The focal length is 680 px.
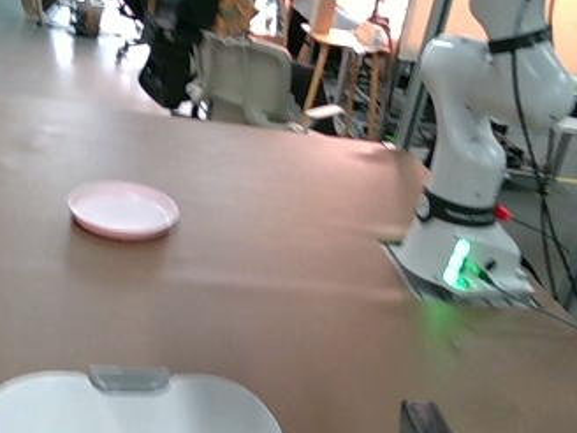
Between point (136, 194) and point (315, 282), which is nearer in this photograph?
point (315, 282)

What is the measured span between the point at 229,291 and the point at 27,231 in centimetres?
33.1

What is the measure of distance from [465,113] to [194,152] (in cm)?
65.7

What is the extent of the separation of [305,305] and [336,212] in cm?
38.3

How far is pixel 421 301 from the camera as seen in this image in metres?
1.108

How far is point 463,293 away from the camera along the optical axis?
1.160 metres

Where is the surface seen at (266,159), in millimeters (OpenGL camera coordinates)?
(-53, 134, -1566)

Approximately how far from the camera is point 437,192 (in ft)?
3.717

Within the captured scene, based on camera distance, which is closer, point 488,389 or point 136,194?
point 488,389

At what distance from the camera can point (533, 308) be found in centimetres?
116.0

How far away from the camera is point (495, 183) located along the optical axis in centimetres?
111.8

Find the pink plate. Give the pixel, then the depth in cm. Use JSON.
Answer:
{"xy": [125, 206], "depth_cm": 115.3}

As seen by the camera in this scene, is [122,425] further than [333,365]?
No

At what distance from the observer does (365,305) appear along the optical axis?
1.058 meters

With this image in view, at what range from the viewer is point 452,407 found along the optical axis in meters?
0.876

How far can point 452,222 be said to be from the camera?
112.1cm

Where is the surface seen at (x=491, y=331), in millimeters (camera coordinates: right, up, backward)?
(305, -172, -1068)

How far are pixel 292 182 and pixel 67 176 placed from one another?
0.473 m
